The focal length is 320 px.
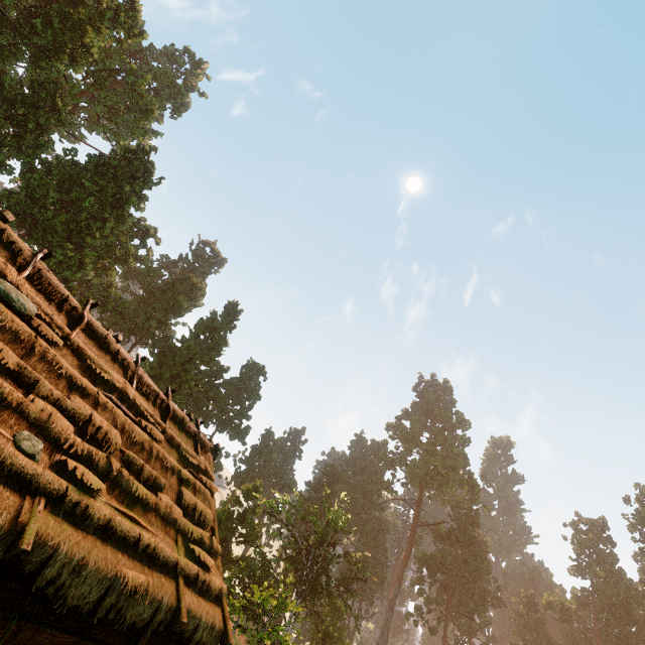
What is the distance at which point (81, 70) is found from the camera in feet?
91.0

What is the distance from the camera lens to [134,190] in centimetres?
3303

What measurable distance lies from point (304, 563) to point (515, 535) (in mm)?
78266

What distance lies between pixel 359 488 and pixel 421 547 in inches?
861

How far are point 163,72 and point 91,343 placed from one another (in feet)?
195

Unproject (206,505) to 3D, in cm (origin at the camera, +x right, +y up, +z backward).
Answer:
(-378, -594, -1047)

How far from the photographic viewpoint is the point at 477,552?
161ft

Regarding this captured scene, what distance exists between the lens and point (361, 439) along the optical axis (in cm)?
7350

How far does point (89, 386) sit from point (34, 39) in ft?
110

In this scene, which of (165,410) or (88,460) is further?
(165,410)

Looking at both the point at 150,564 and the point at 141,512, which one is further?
the point at 141,512

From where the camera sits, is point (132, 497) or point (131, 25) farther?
point (131, 25)

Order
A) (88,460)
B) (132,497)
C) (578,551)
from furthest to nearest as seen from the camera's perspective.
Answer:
1. (578,551)
2. (132,497)
3. (88,460)

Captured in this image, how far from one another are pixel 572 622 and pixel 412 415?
3982 centimetres

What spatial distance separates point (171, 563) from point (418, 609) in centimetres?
5331

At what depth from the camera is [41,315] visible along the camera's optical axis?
7.66 metres

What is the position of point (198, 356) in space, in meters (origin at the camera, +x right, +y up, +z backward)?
(-18.97, -5.15, -49.16)

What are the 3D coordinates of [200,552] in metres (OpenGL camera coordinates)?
(-3.26, -6.13, -8.59)

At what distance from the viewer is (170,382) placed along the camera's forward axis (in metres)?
49.6

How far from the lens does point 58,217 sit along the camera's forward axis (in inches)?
1117

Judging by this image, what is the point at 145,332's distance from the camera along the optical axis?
45.7 meters

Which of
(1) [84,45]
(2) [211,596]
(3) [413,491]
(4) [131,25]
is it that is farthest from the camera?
(3) [413,491]

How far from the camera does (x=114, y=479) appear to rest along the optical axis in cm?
726
